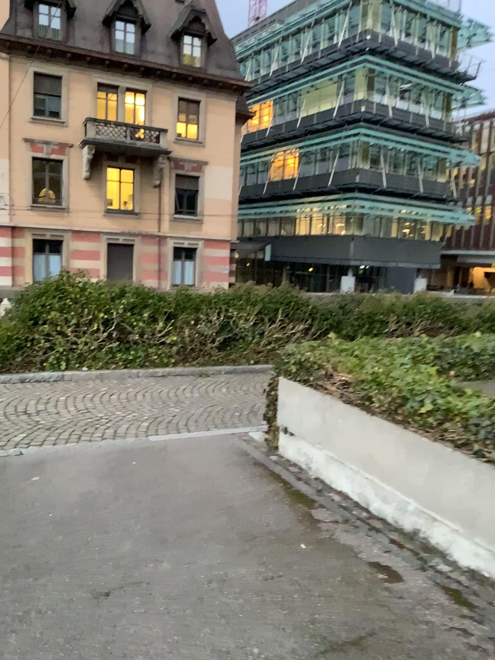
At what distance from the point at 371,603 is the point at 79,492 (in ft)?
6.83

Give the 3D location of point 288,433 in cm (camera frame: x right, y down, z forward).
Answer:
(35, 91, 451)

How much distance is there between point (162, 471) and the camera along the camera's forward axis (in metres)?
4.19

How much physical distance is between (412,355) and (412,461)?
46.6 inches

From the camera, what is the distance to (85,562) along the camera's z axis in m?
2.86

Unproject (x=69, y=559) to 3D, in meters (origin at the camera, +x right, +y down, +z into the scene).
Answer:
(-0.93, 1.25, 2.88)

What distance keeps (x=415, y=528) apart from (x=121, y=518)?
1778 millimetres

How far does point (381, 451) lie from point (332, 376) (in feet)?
2.48

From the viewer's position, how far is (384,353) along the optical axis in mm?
4250

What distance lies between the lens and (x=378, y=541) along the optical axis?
322 centimetres

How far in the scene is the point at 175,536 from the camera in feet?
10.4

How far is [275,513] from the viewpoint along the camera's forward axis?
11.7ft

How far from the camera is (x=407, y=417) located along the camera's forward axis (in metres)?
3.36

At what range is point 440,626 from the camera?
8.00 feet

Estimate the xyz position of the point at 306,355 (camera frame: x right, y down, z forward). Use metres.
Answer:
(0.49, 0.27, 4.41)

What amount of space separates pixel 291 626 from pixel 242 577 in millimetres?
430

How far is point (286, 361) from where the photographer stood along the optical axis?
4.53 metres
